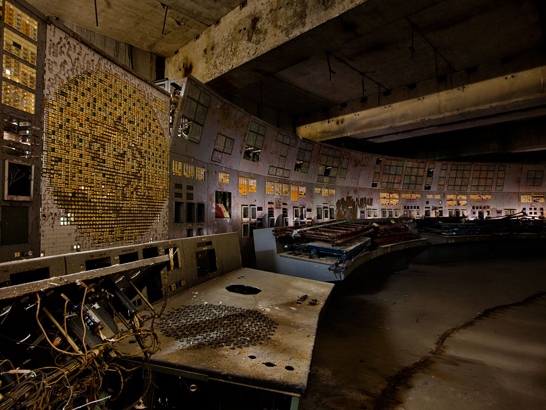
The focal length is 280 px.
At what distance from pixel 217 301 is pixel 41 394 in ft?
4.11

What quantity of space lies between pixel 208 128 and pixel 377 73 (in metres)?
3.95

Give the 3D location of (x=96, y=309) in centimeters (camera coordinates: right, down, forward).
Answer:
(-96, 57, 158)

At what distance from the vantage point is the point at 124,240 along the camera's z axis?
9.56ft

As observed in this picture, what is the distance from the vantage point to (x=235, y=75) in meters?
4.53

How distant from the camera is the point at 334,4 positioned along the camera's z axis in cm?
315

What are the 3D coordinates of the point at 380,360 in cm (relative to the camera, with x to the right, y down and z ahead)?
(95, 137, 248)

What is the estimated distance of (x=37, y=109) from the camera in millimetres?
2141

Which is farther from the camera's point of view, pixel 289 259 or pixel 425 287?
pixel 425 287

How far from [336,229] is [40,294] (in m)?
4.26

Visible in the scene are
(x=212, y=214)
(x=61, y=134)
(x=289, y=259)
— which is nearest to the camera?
(x=61, y=134)

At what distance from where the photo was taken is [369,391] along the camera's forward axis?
6.66ft

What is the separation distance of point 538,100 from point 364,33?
405 cm

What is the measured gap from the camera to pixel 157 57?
546cm

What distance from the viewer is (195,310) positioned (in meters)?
2.07

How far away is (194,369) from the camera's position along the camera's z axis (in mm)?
1331

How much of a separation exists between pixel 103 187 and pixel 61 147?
46 centimetres

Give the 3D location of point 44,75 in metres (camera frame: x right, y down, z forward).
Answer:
(-1.71, -0.97, 2.19)

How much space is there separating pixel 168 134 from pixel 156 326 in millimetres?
2487

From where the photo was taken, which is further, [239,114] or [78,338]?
[239,114]

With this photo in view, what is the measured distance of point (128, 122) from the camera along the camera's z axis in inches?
115

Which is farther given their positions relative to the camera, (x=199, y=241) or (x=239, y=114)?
(x=239, y=114)

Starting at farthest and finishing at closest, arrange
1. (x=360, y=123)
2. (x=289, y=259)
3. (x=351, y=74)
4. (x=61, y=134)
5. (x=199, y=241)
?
(x=360, y=123)
(x=351, y=74)
(x=289, y=259)
(x=199, y=241)
(x=61, y=134)
